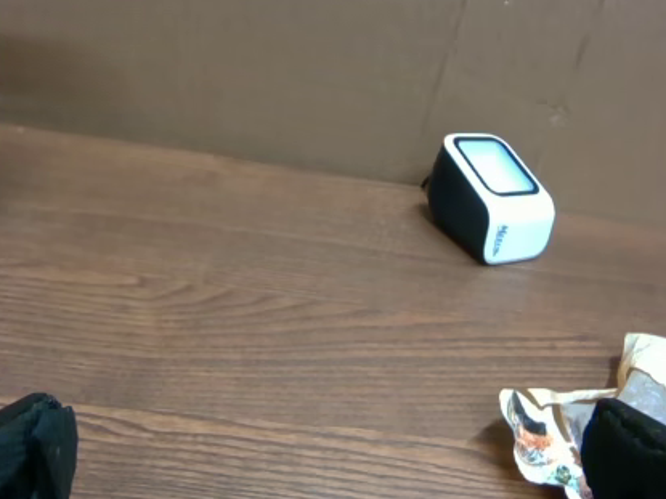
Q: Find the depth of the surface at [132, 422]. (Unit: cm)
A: 28.0 centimetres
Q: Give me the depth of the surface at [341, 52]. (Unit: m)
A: 0.546 metres
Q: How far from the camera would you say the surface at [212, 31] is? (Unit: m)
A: 0.528 metres
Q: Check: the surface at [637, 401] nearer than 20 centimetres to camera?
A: No
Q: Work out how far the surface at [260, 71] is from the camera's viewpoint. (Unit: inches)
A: 21.7 inches
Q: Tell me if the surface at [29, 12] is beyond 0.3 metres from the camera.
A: Yes
